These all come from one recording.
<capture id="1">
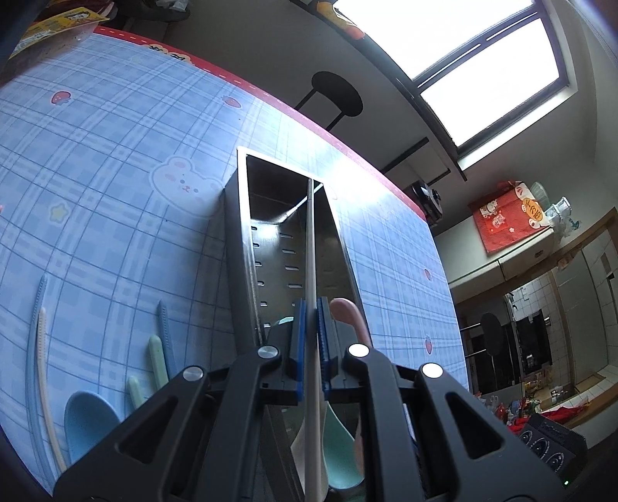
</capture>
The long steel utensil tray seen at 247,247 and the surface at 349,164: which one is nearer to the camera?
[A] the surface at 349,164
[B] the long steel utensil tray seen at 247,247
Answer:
B
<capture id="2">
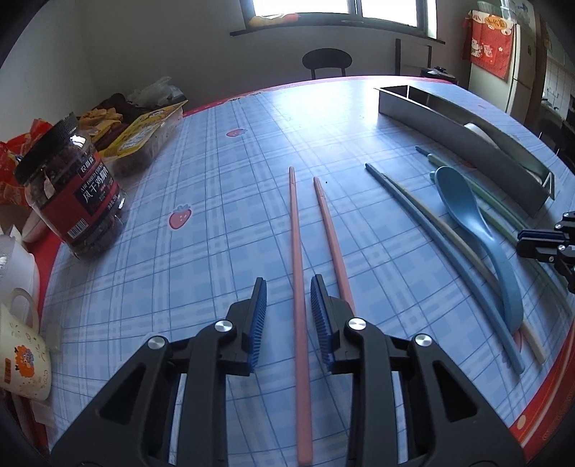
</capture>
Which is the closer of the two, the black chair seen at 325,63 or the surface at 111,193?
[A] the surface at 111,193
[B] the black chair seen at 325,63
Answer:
A
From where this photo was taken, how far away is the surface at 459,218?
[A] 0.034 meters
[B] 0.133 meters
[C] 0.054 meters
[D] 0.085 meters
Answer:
B
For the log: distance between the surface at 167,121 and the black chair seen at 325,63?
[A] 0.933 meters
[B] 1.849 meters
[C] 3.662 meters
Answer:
A
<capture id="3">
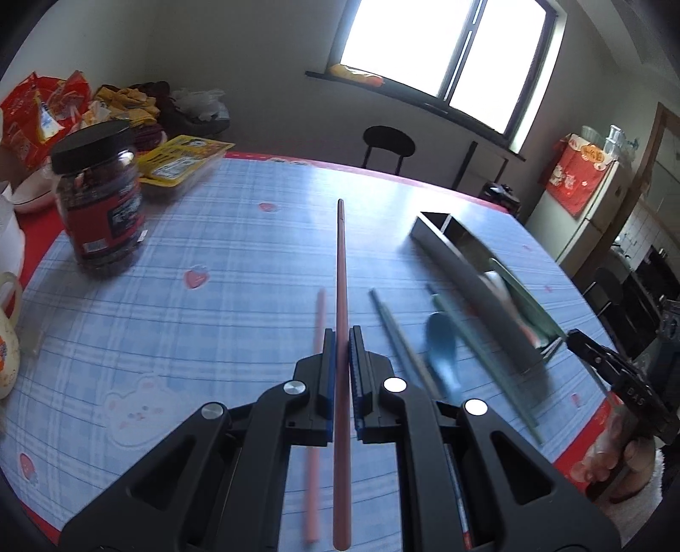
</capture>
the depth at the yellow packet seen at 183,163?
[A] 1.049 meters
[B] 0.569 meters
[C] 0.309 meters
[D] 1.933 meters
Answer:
C
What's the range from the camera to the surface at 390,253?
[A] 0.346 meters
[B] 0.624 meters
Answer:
A
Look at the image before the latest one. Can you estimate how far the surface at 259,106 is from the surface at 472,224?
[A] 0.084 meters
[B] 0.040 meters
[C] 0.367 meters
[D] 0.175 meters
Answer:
C
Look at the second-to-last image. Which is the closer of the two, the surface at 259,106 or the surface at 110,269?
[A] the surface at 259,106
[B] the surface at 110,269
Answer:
B
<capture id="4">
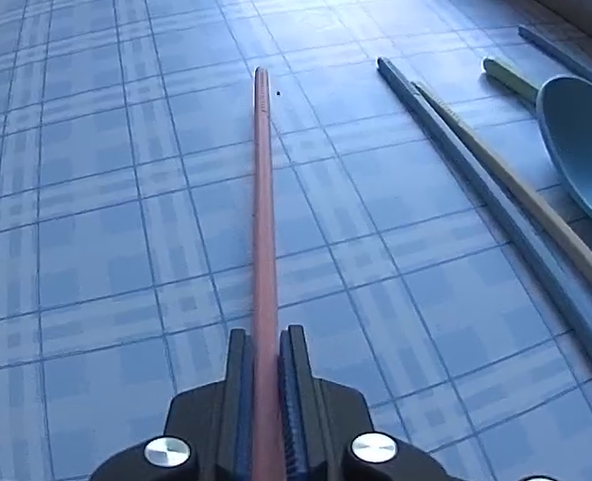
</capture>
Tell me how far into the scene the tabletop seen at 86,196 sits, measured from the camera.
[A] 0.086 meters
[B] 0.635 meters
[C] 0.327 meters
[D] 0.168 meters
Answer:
D
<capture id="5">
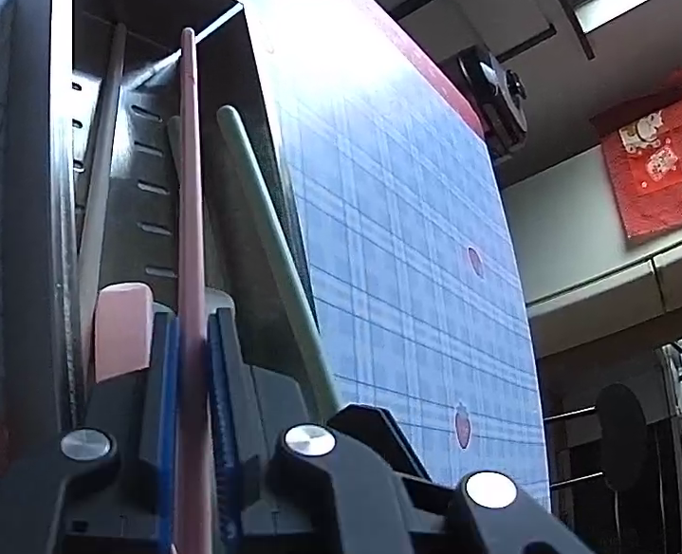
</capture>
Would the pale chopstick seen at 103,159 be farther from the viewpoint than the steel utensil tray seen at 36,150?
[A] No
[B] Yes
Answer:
B
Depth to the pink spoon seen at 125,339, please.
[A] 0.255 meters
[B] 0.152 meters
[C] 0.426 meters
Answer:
B
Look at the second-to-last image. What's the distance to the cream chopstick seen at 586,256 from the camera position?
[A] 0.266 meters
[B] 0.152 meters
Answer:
B
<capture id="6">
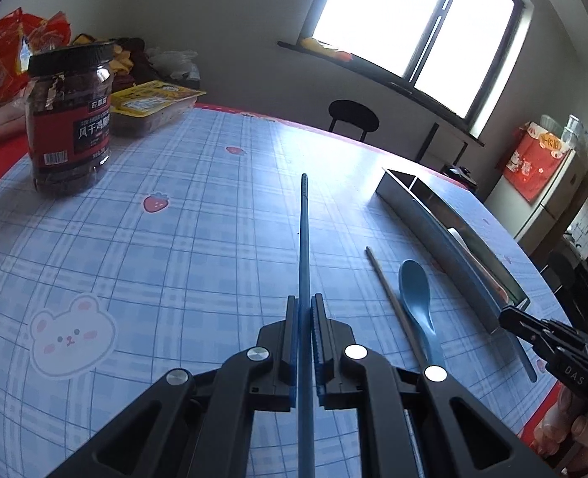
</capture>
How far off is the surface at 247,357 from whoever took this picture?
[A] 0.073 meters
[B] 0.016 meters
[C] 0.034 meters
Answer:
A
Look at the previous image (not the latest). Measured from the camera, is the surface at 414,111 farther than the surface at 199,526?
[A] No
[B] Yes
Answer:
B
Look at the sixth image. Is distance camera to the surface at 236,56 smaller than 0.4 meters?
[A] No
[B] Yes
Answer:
A
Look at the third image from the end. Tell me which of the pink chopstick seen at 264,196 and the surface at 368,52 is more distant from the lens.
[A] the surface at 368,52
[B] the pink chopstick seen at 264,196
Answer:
A
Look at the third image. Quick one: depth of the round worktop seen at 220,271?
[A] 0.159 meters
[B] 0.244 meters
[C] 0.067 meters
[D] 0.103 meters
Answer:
B
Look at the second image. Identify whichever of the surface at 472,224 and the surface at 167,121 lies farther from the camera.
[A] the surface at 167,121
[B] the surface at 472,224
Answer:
A
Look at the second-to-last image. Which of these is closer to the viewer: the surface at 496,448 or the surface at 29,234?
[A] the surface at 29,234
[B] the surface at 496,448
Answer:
A
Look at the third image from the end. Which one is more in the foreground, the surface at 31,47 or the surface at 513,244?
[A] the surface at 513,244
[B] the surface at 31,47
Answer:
A
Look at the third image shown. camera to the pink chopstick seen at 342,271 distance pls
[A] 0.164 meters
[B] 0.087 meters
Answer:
A
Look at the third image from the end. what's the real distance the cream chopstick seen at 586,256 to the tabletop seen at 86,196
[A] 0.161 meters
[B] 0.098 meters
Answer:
A
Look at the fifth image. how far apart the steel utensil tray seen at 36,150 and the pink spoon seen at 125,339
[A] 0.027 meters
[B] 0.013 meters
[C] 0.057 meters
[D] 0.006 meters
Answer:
C
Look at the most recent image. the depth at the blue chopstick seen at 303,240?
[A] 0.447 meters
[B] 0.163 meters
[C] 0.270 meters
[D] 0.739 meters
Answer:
B
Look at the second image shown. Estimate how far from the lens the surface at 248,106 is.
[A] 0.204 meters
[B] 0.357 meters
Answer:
B
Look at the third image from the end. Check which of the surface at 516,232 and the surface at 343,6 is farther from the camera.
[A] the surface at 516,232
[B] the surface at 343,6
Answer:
B
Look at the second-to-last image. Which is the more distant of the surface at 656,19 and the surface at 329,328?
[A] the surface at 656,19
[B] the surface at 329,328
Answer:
A
